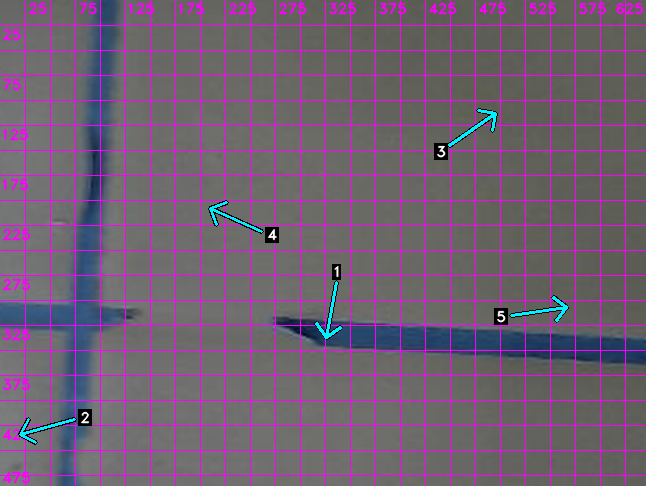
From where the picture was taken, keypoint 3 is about 38 cm away.
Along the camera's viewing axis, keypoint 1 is 38 cm out.
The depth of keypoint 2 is 39 cm.
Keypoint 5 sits 37 cm from the camera.
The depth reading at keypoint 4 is 39 cm.
